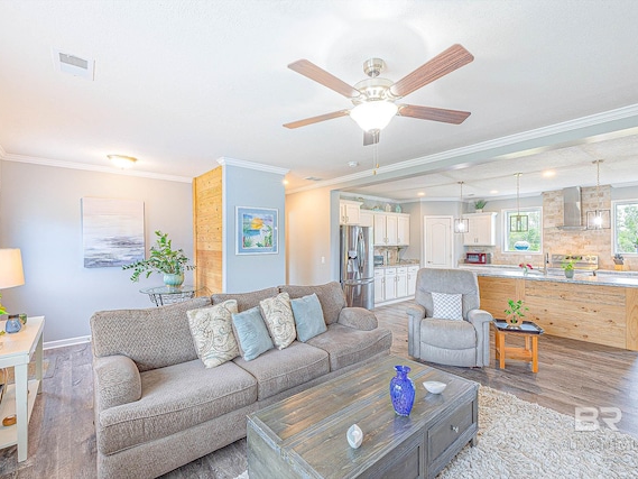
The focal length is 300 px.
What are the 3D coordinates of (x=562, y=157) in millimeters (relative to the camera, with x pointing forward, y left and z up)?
(4045, -3309, 1113)

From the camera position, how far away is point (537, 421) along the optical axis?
2.31 metres

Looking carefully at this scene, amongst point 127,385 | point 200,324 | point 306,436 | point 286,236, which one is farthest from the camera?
point 286,236

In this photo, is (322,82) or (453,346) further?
(453,346)

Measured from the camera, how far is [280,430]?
64.0 inches

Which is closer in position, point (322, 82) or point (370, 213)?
point (322, 82)

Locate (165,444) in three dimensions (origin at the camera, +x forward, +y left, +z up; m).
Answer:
(1.85, 0.92, -1.23)

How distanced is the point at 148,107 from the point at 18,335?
2073 mm

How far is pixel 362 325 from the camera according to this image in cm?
330

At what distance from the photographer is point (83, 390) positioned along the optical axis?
3.01 metres

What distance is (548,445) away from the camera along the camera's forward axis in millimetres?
2046

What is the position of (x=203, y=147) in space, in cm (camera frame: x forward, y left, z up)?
(370, 139, 111)

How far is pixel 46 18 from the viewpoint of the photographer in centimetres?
161

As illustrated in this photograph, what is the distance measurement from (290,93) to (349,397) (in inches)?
87.7

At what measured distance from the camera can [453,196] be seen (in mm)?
7323

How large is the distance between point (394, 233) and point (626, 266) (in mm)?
4370

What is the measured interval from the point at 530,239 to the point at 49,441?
8.41 metres

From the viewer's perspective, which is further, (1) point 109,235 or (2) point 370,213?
(2) point 370,213

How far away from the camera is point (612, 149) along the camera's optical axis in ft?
12.1

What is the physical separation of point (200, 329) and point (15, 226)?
136 inches

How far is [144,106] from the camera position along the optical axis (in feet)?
8.53

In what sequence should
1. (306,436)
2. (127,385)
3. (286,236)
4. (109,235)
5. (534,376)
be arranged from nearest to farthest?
(306,436) → (127,385) → (534,376) → (109,235) → (286,236)

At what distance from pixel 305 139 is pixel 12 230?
397 centimetres
